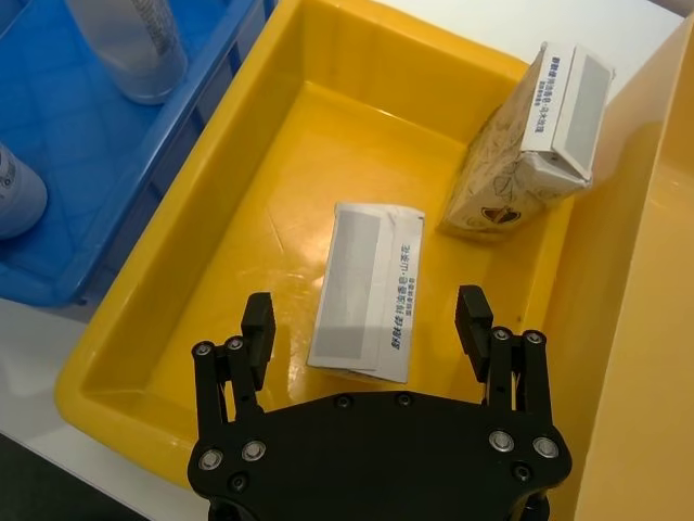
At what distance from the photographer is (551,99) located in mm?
176

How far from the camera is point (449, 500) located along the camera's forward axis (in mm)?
96

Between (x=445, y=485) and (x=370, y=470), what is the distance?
0.059 ft

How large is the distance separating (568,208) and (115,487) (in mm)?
266

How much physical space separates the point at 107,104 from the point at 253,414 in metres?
0.23

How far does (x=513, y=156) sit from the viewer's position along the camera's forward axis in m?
0.18

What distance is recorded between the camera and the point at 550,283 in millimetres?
196

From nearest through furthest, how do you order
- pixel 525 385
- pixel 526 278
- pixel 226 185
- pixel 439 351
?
pixel 525 385, pixel 526 278, pixel 226 185, pixel 439 351

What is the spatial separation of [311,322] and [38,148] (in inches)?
7.71

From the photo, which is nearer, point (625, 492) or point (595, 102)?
point (595, 102)

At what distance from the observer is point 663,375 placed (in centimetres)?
25.8

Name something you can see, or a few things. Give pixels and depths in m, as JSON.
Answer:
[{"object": "yellow tray", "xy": [185, 272], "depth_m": 0.217}, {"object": "standing tan box", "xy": [501, 174], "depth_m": 0.191}]

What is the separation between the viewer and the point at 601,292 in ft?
0.52

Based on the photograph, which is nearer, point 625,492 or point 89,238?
point 89,238

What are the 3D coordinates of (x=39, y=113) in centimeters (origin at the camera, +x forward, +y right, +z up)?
(26.0, -19.1, 9.0)

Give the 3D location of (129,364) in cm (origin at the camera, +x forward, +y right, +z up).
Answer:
(19.3, -10.0, -4.8)

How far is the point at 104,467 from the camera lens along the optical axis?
218 millimetres

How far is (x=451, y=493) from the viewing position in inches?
3.83
